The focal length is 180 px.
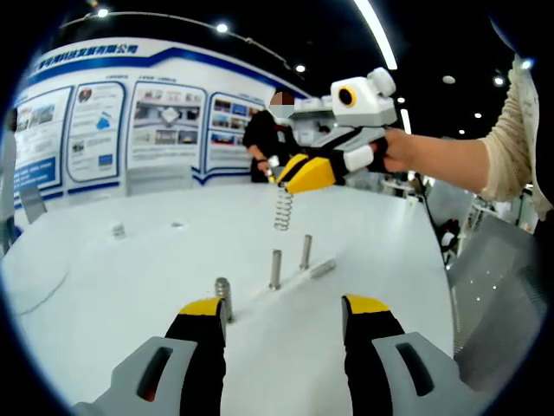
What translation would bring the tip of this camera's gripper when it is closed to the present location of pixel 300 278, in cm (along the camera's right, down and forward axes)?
(2.8, 4.3, 15.3)

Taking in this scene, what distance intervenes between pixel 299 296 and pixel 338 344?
8.9cm

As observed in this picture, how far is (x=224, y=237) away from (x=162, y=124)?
1936mm

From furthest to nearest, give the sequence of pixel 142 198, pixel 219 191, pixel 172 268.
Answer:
pixel 219 191
pixel 142 198
pixel 172 268

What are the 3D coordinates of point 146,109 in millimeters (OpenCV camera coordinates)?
(-1423, -1095, 1342)

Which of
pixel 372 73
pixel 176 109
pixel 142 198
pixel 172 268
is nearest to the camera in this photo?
pixel 372 73

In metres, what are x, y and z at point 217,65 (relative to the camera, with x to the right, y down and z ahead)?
(-0.826, -1.943, 1.751)

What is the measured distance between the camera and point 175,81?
1450 millimetres

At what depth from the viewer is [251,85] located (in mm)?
2247

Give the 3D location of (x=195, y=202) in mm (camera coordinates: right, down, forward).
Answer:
(-339, -40, 679)

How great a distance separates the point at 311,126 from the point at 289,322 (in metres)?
3.429

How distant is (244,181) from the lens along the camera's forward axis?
2.639 meters

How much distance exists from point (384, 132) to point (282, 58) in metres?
3.285

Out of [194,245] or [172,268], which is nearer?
[172,268]

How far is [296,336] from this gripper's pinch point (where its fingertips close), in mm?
86

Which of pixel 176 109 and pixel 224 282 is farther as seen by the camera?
pixel 176 109

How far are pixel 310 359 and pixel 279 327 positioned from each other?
5.3cm

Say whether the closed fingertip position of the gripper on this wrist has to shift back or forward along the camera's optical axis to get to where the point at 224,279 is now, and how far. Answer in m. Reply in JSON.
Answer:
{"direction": "forward", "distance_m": 0.047}

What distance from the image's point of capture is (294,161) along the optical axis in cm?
20.1

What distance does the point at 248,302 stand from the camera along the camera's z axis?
20.8 centimetres

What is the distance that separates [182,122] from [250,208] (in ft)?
5.876

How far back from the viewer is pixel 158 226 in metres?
0.404

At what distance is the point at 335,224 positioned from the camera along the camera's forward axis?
1.776 feet

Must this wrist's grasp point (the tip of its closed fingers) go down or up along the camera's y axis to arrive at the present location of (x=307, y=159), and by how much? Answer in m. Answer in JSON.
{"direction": "up", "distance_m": 0.117}

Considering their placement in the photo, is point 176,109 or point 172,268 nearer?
point 172,268

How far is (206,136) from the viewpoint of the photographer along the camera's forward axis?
79.18 inches

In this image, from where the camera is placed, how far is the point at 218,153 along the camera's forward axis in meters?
2.213
